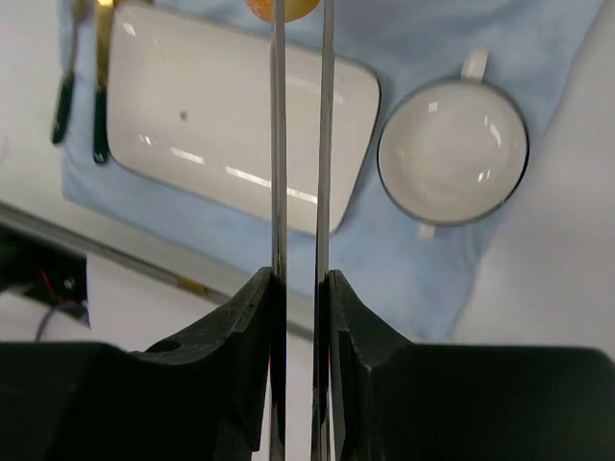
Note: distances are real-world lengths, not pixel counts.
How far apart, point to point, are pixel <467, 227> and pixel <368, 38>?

~0.178 meters

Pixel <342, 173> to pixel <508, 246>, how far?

~0.164 meters

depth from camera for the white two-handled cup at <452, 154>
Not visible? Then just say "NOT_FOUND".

~0.305 meters

